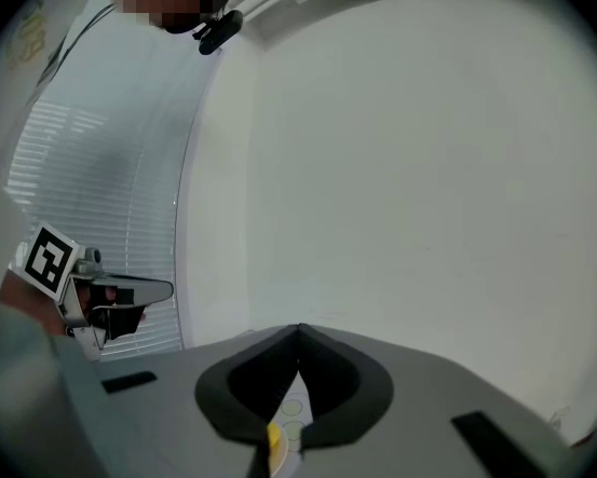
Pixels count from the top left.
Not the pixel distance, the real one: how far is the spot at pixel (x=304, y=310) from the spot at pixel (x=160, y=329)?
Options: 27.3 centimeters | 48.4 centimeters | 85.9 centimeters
48.4 centimeters

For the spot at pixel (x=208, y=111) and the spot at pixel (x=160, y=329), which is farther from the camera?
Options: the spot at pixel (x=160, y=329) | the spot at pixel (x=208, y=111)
the spot at pixel (x=208, y=111)

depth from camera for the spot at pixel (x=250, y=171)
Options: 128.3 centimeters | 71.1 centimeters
71.1 centimeters

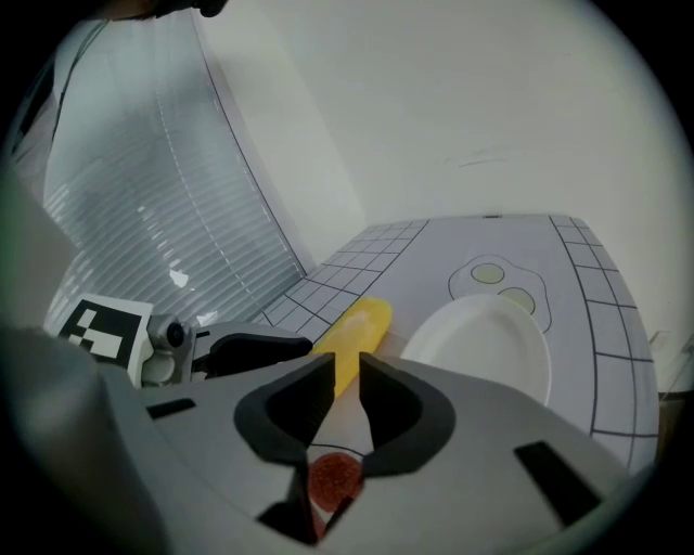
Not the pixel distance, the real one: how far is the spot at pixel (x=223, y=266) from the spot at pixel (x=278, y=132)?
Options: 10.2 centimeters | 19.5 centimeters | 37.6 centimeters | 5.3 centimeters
37.6 centimeters

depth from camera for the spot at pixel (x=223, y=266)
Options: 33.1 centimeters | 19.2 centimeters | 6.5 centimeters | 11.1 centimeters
33.1 centimeters

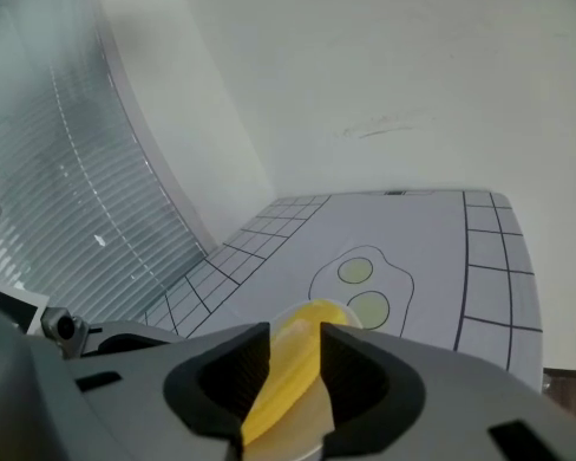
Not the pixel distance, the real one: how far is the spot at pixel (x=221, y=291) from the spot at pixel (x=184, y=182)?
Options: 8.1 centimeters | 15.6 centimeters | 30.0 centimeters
30.0 centimeters

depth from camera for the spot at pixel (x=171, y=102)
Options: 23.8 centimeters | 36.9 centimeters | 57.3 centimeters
36.9 centimeters

